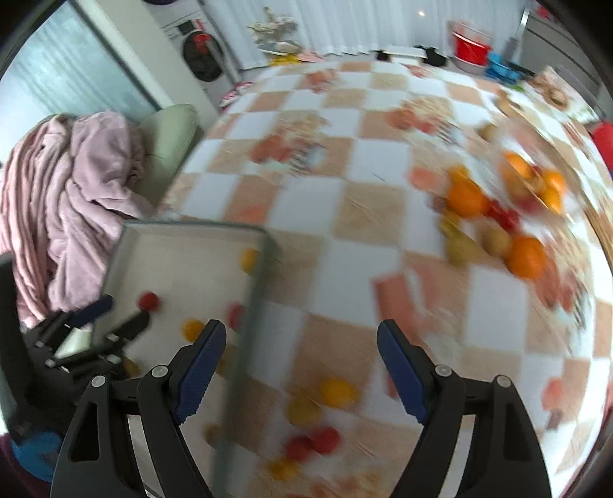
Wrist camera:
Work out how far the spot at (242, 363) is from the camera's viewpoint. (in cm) 16.4 cm
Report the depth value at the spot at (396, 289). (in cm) 16.7 cm
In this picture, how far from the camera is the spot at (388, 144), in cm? 22.2 cm
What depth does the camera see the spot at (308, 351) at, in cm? 16.9 cm
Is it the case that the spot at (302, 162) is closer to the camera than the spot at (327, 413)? no
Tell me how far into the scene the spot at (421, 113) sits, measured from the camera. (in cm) 22.9 cm
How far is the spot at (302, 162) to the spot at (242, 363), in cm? 20.7 cm
